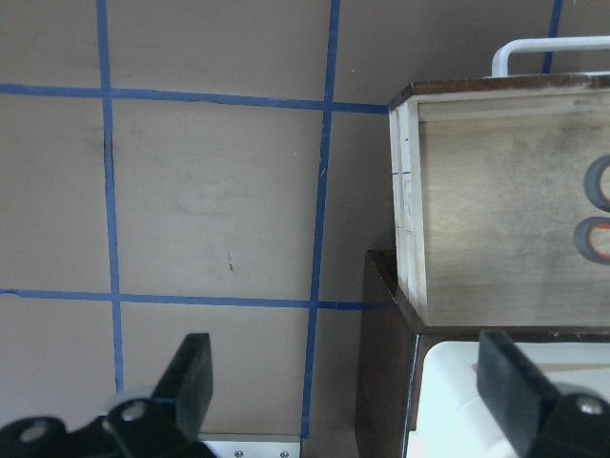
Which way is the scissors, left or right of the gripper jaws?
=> right
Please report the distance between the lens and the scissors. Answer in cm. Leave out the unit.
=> 41.3
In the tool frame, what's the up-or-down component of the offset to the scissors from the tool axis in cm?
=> up 1.5
